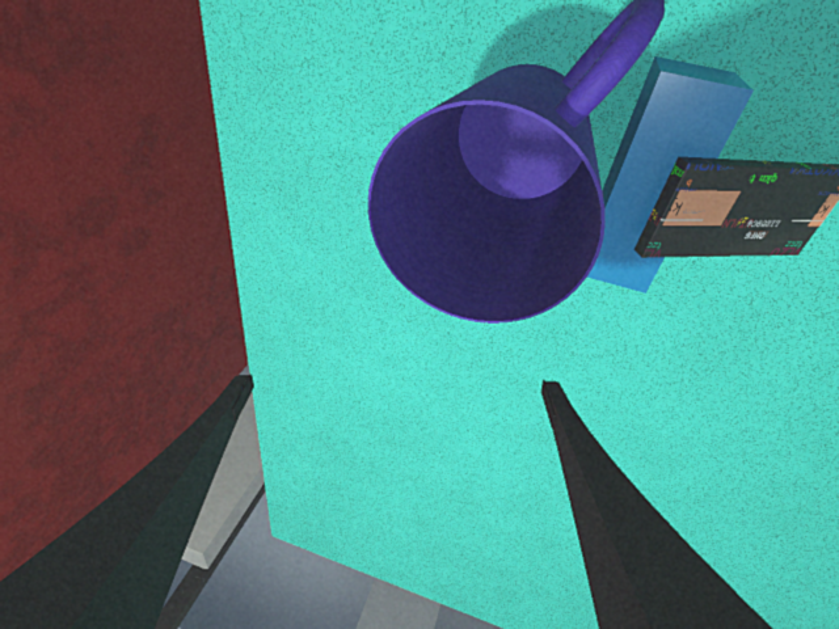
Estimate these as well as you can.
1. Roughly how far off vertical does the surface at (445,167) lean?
4 deg.
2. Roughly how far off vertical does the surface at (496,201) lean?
5 deg.
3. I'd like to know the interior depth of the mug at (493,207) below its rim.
110 mm.
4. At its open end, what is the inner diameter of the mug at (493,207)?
84 mm.
